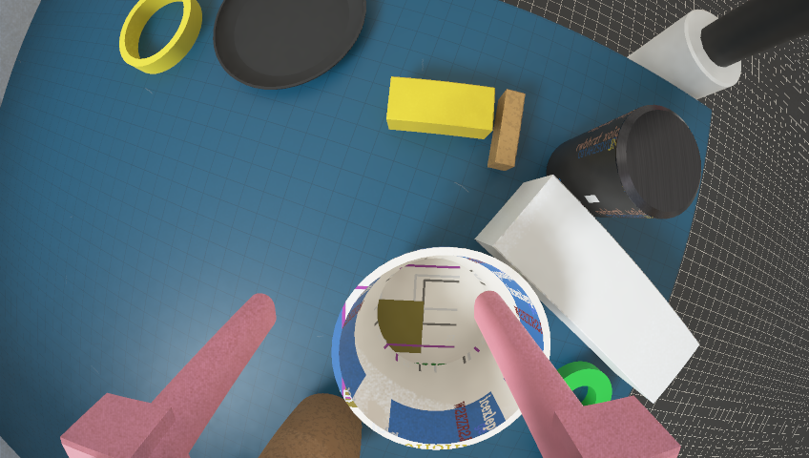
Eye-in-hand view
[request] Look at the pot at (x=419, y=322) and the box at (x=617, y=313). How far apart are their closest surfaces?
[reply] 0.8 cm
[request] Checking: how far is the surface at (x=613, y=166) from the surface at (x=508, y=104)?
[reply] 10.7 cm
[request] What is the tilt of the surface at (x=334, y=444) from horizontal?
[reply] 88 deg
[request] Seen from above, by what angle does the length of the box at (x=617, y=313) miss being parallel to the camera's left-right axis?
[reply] 42 deg
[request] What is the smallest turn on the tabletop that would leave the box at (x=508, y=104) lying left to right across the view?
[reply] 79 deg
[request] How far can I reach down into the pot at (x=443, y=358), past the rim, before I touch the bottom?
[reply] 9.6 cm
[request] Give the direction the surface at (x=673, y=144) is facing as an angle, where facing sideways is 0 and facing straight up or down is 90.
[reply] 90 deg
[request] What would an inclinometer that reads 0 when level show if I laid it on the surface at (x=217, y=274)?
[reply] 0 deg
